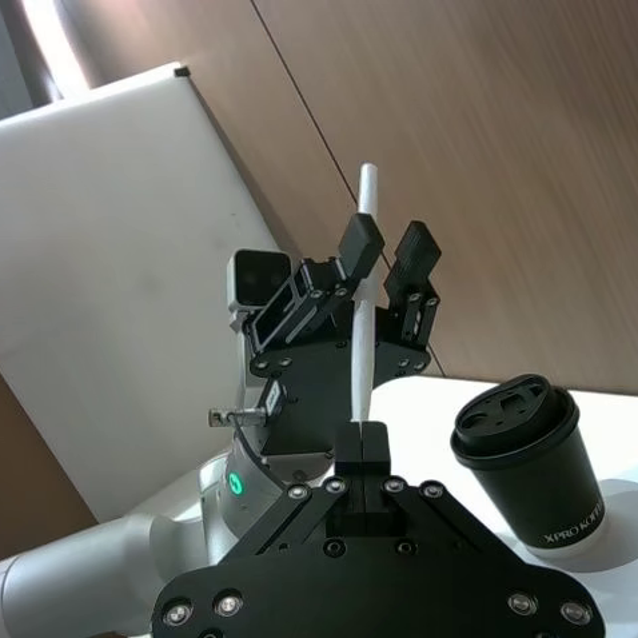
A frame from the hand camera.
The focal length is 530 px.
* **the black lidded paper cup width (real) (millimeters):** 72
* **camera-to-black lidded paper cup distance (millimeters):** 332
